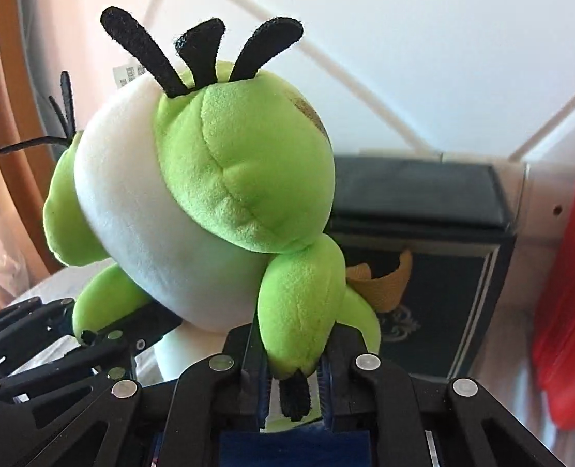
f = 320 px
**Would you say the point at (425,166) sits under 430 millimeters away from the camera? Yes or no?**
Yes

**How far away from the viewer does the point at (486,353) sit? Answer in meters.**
I'd estimate 0.248 meters.

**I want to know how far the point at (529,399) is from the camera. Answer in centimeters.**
About 19.2 centimeters.

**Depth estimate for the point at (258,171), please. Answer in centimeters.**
Maybe 7.2 centimeters.

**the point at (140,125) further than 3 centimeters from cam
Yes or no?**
Yes

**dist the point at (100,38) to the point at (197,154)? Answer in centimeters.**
Around 44.0 centimeters.

